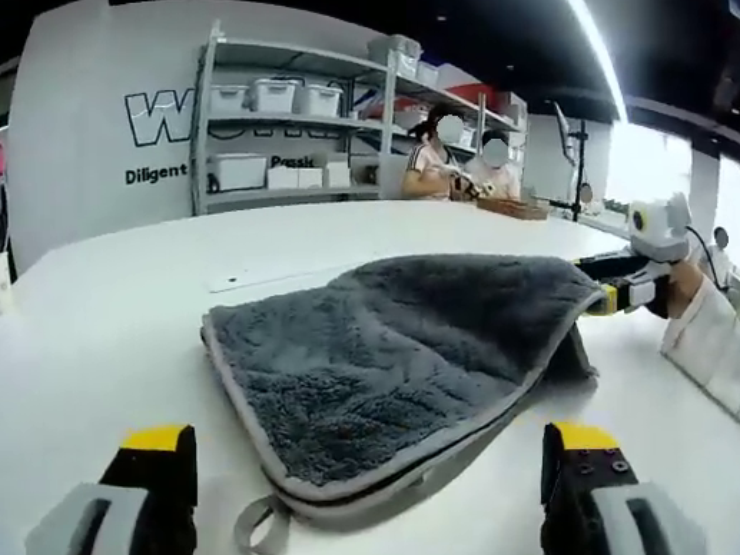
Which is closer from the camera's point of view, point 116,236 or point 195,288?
point 195,288

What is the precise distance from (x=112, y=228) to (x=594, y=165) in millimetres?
6964

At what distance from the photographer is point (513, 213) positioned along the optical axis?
1232 millimetres

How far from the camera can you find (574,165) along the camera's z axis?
5.438ft

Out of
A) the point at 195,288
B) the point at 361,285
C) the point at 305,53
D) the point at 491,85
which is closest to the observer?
the point at 361,285

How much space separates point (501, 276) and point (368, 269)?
4.54 inches

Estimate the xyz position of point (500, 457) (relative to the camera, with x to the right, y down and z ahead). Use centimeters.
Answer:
(7.5, 10.1, 13.9)

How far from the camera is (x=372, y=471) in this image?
11.1cm

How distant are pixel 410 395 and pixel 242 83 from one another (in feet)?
9.082

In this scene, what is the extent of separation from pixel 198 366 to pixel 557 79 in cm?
552.6

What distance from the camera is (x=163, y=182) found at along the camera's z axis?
193.3 centimetres

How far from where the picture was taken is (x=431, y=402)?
0.148m

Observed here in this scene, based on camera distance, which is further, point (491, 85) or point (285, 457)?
point (491, 85)

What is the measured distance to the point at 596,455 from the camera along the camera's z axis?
0.065m

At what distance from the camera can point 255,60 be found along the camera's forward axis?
1860 millimetres

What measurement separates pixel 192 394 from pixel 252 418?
8.3cm

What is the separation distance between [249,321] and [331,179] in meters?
2.536

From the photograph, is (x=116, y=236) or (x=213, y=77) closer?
(x=116, y=236)

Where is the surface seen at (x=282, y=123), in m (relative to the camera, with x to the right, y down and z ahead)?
(-0.779, -1.402, 2.414)

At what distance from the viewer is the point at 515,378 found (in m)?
0.174

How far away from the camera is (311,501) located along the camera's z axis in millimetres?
99

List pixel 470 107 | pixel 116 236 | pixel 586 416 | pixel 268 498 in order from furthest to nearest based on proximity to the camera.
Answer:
1. pixel 470 107
2. pixel 116 236
3. pixel 586 416
4. pixel 268 498

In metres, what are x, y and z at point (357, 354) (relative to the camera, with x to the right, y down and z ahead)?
(-0.008, 0.048, 0.185)
